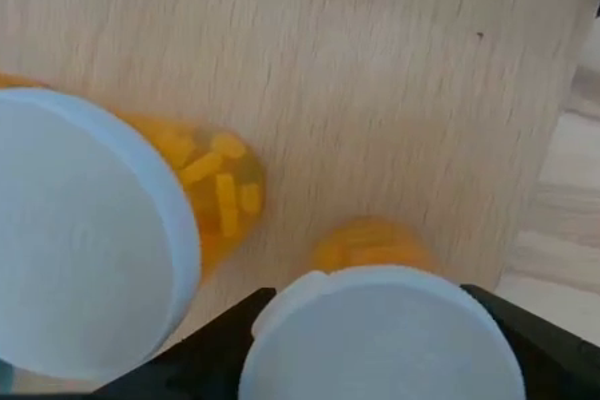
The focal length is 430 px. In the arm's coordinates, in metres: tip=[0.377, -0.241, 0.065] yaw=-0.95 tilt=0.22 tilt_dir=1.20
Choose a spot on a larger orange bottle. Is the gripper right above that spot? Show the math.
Larger orange bottle: pixel (42, 229)
Spot straight below the gripper: (367, 305)
Gap right in the picture ≈ -0.040 m
Gap up in the picture ≈ 0.028 m
Picture right, in the arm's axes = (cos(yaw), sin(yaw)) = (cos(-0.95), sin(-0.95)) = (0.582, -0.813)
Picture up, in the arm's axes = (-sin(yaw), cos(yaw)) = (0.813, 0.582)
Move = gap right * picture right + gap up * picture up = -0.040 * (0.582, -0.813) + 0.028 * (0.813, 0.582) = (-0.001, 0.049) m
Target = tip + move = (0.377, -0.241) + (-0.001, 0.049) = (0.376, -0.192) m
Distance to move = sqrt((-0.001)^2 + 0.049^2) = 0.049 m
Lined up (within 0.02 m)? 0.049 >= 0.02, so no
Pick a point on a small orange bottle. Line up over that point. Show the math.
Small orange bottle: pixel (382, 376)
Spot straight below the gripper: (367, 305)
Gap right in the picture ≈ 0.003 m
Gap up in the picture ≈ 0.006 m (measured in the arm's xy plane; from this camera angle, the point appears below the landing spot)
Picture right, in the arm's axes = (cos(yaw), sin(yaw)) = (cos(-0.95), sin(-0.95)) = (0.582, -0.813)
Picture up, in the arm's axes = (-sin(yaw), cos(yaw)) = (0.813, 0.582)
Move = gap right * picture right + gap up * picture up = 0.003 * (0.582, -0.813) + 0.006 * (0.813, 0.582) = (0.007, 0.001) m
Target = tip + move = (0.377, -0.241) + (0.007, 0.001) = (0.384, -0.240) m
Distance to move = sqrt(0.007^2 + 0.001^2) = 0.007 m
Lined up before moving (within 0.02 m)? 0.007 < 0.02, so yes
